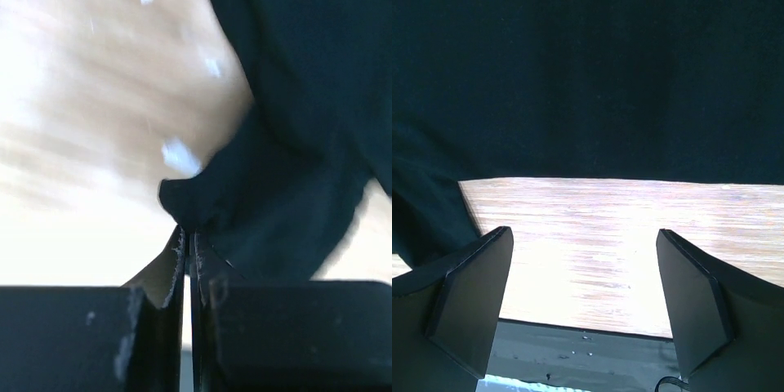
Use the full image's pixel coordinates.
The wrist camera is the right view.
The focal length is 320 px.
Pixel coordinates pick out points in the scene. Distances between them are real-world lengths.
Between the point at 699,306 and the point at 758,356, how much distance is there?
30mm

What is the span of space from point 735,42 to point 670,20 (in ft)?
0.108

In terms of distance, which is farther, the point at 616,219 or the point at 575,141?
the point at 616,219

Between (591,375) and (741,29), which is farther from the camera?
(591,375)

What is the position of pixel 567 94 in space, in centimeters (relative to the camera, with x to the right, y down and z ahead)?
(-1.1, -5.8, 18.2)

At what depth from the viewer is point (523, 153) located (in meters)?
0.209

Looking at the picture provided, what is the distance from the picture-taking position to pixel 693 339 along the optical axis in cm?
9.7

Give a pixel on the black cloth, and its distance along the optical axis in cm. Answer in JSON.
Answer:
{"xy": [587, 82], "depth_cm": 17.6}

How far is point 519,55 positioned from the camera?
17.5 cm

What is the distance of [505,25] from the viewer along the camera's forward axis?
0.553ft

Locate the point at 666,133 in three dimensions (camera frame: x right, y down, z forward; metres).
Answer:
(0.045, -0.036, 0.184)

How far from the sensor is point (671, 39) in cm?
15.7

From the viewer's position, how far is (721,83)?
16.4 centimetres

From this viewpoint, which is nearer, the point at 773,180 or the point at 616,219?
the point at 773,180

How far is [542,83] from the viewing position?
0.597ft

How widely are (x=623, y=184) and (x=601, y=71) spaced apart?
0.235 feet

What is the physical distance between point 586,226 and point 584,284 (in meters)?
0.063

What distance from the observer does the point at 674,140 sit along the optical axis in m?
0.185
